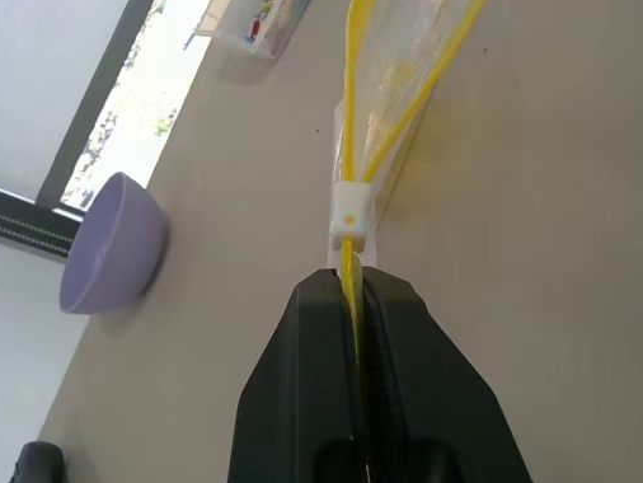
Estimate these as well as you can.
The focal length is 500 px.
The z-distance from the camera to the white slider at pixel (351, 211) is 0.096 meters.
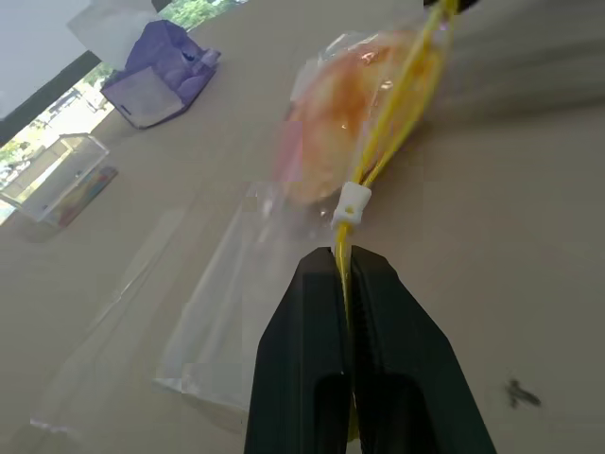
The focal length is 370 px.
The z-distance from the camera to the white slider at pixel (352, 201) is 0.101 meters.
